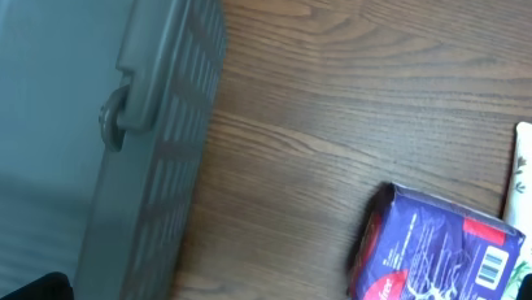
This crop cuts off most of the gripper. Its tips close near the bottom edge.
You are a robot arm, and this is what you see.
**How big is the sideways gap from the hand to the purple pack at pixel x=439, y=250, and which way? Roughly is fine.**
Right: 13 cm.

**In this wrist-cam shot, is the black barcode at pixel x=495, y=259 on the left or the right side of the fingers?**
Right.

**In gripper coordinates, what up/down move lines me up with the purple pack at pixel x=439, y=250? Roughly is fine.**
Down: 16 cm.

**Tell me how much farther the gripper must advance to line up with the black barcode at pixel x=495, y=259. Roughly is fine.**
Roughly 20 cm.

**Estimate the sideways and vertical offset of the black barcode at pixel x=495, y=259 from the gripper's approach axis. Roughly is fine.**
Right: 17 cm, down: 16 cm.

